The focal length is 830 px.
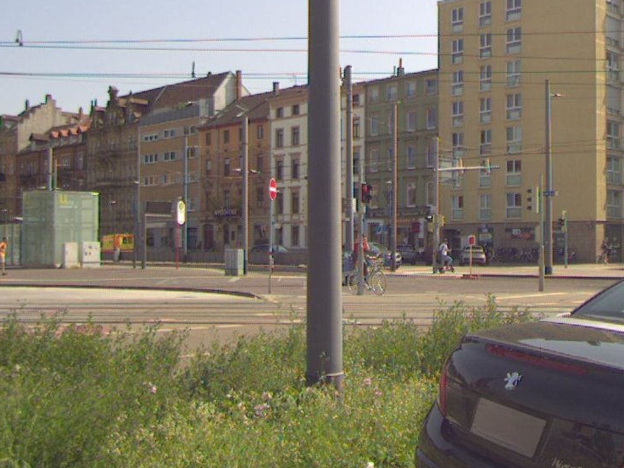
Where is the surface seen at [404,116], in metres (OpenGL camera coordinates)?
(8.93, 10.68, -78.58)

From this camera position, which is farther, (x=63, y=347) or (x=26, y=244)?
(x=26, y=244)

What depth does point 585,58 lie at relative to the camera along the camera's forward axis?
212ft

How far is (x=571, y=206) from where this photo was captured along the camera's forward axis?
6553 centimetres

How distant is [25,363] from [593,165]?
63.1 metres

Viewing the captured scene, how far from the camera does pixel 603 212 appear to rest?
215 feet

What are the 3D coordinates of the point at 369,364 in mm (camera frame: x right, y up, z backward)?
(550, -1184, -7854)

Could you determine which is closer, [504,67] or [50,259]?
[50,259]

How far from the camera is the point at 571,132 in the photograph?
6544cm

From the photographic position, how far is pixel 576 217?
65401 mm

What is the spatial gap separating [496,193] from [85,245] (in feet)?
120

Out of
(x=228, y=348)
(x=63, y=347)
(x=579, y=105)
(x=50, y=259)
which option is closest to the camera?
(x=63, y=347)

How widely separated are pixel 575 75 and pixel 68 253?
41.0m

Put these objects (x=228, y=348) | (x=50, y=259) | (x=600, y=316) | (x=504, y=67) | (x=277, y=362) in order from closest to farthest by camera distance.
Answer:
(x=600, y=316) → (x=228, y=348) → (x=277, y=362) → (x=50, y=259) → (x=504, y=67)

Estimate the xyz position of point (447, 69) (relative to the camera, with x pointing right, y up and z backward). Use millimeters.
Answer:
(12340, 14280, -74701)

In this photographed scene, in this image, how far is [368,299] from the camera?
1971 cm

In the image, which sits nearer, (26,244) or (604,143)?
(26,244)

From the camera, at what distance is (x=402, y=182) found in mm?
78522

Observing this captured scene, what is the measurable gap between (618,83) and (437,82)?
15997 mm

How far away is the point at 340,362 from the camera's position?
744 cm

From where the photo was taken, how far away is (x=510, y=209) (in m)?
69.8

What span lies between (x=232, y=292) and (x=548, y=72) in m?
51.5

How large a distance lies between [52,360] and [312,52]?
3008 mm
